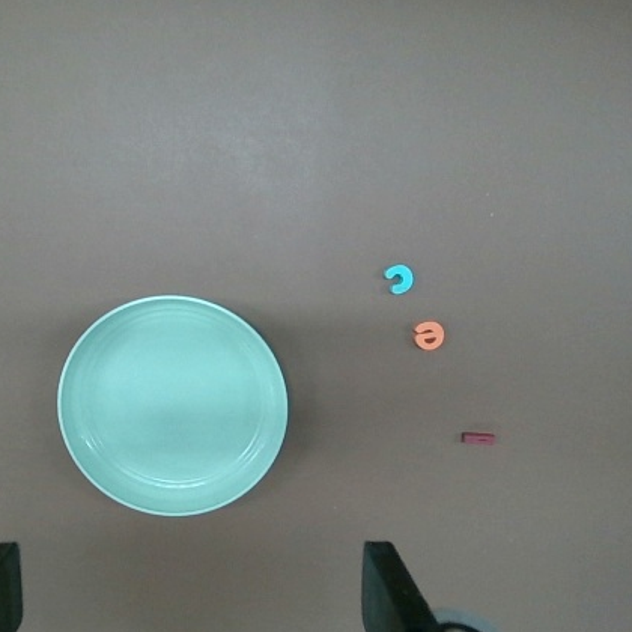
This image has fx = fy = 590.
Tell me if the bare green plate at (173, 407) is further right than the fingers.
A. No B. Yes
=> A.
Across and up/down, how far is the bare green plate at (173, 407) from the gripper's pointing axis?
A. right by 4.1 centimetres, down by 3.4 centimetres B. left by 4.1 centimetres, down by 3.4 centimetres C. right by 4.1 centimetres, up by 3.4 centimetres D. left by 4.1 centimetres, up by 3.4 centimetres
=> B.
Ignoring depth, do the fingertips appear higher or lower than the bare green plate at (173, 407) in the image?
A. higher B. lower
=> B.
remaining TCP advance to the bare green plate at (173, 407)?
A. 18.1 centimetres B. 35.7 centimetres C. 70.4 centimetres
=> B.
